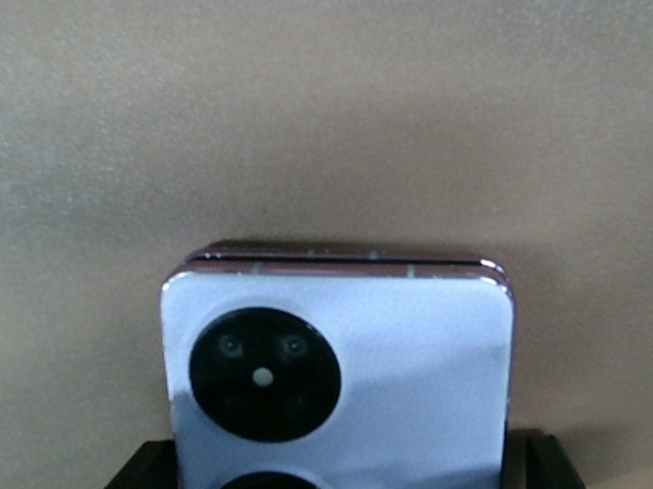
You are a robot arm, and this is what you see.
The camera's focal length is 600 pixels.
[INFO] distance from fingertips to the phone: 52 millimeters
